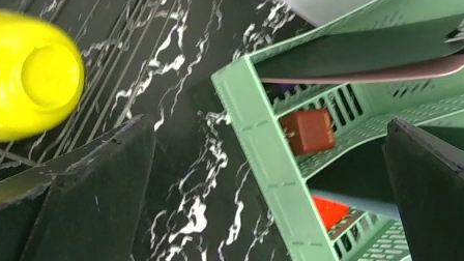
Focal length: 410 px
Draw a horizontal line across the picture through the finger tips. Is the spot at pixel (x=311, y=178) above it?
no
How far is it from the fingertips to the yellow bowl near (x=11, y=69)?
about 0.258 meters
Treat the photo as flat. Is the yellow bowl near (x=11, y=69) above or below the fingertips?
above
